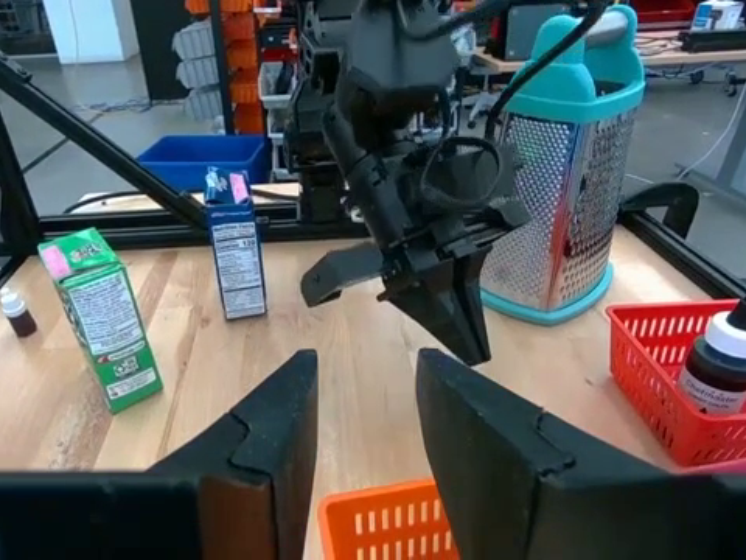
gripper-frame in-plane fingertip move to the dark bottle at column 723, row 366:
22.5 cm to the right, 9.2 cm down
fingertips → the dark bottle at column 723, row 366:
29.0 cm
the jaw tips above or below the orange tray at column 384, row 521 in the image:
above
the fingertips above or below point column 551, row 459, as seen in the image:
above
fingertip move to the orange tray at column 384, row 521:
2.4 cm to the right, 14.8 cm down, 10.0 cm forward
